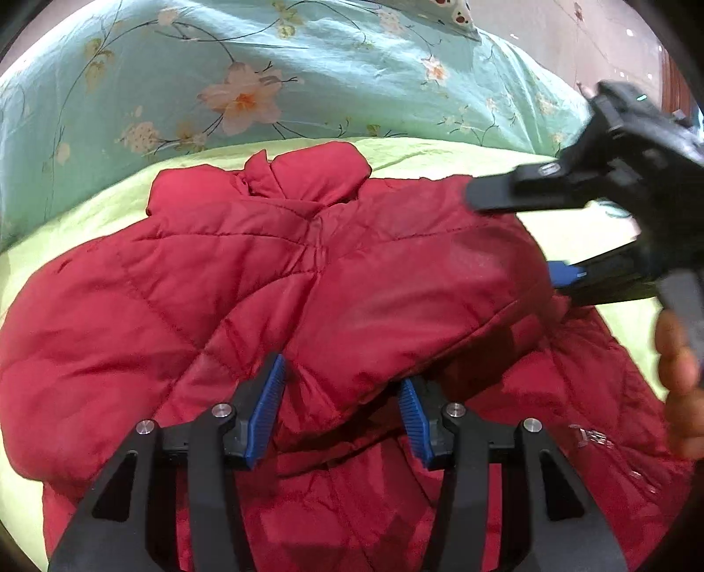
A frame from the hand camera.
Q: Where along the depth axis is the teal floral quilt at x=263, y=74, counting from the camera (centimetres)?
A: The teal floral quilt at x=263, y=74 is at a depth of 26.0 centimetres.
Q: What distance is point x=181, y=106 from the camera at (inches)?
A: In this image, the depth of point x=181, y=106 is roughly 9.9 inches.
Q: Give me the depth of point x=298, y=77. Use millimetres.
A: The estimated depth of point x=298, y=77 from the camera is 277 millimetres.
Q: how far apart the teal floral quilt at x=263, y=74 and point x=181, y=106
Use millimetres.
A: As the crow flies, the teal floral quilt at x=263, y=74 to point x=181, y=106 is 115 millimetres.
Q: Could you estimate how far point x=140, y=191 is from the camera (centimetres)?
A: From where the picture was taken, point x=140, y=191 is about 27.6 centimetres away.
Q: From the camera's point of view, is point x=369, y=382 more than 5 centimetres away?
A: yes
